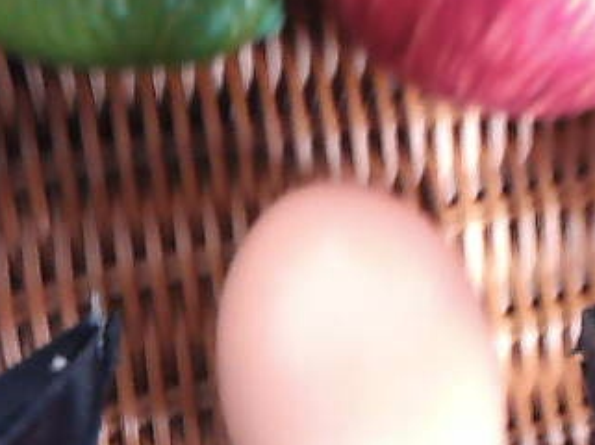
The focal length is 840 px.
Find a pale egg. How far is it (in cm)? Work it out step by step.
Position in the image: (364, 401)
Opposite edges: (219, 381), (503, 381)
Size in pixels = 503 − 219 = 284 px
Real size ≈ 4.2 cm
Depth = focal length × real size / size in pixels = 840 × 4.2 / 284 = 12.4 cm
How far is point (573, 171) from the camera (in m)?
0.164
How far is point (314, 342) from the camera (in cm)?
11.7
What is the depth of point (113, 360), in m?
0.122
